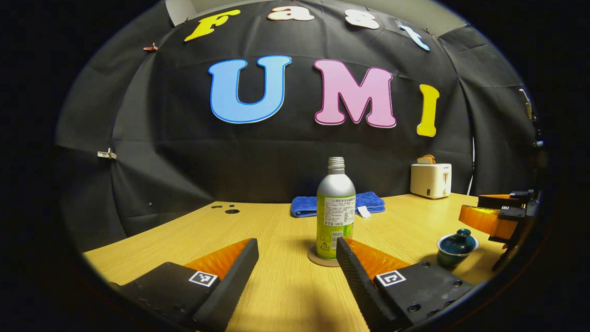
distance from camera to the round coaster at (315, 258)	24.2 cm
farther object (the spot at pixel (254, 278) | the spot at pixel (250, 84))	The spot at pixel (250, 84)
the spot at pixel (170, 246) z-depth	23.1 cm
camera-to-spot at pixel (284, 125) distance	56.6 cm
real distance the round coaster at (315, 258) to the spot at pixel (170, 246)	30.0 cm
farthest of the spot at pixel (178, 232) and the spot at pixel (289, 163)	The spot at pixel (289, 163)
distance from the spot at pixel (233, 125) to the spot at pixel (254, 278)	54.2 cm
